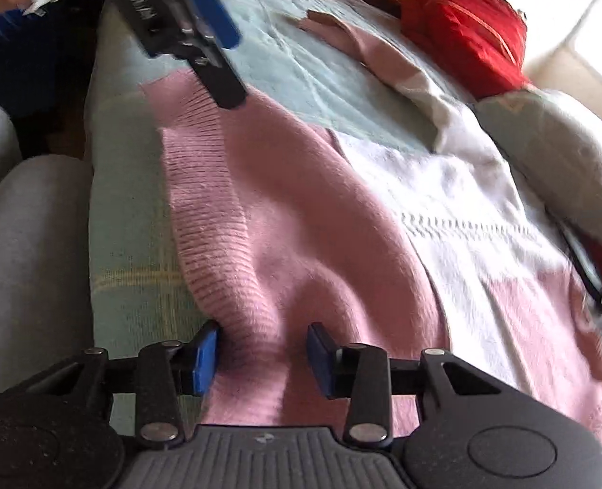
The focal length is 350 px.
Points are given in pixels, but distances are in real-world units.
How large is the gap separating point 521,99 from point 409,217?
638mm

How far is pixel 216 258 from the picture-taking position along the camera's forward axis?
13.4 centimetres

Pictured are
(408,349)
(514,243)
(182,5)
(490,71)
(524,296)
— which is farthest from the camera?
(490,71)

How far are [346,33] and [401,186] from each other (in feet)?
1.071

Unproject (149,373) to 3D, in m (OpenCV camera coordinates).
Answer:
(-0.035, 0.031, 0.075)

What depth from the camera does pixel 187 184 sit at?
0.537 feet

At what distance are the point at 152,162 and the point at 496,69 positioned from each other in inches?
37.29

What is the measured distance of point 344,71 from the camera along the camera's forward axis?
0.411 meters

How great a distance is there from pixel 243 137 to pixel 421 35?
3.275 feet

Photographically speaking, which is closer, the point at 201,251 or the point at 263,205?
the point at 201,251

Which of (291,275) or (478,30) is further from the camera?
(478,30)

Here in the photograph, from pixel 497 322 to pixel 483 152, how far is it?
9.87 inches

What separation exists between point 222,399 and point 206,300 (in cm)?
3.7

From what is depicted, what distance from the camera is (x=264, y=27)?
1.293 feet

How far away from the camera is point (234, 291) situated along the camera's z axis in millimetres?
128

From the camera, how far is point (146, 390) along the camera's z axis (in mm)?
68

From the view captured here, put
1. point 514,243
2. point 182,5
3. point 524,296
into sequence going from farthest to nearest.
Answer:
point 514,243 > point 524,296 > point 182,5

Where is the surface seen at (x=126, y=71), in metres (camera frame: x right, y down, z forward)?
(-0.144, -0.148, 0.248)

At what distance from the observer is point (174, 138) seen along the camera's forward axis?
185mm

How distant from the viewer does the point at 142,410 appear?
60 mm

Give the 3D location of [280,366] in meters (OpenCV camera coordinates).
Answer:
(-0.007, 0.045, 0.124)

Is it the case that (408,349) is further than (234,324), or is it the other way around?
(408,349)

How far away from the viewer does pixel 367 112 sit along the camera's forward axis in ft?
1.188
